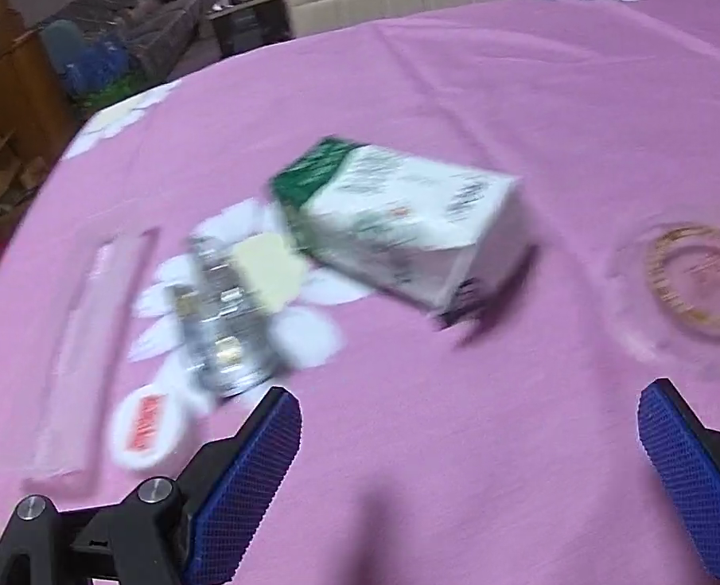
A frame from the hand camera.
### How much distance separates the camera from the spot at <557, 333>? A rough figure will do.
I'd estimate 0.17 m.

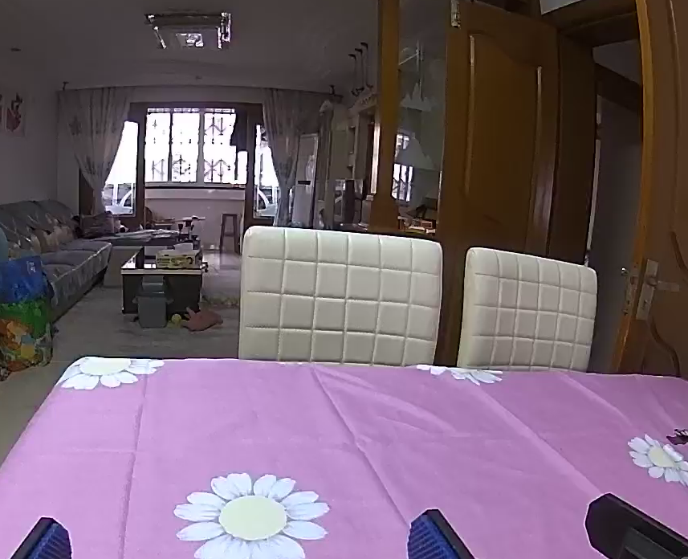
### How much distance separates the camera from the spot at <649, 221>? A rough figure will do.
I'd estimate 1.03 m.

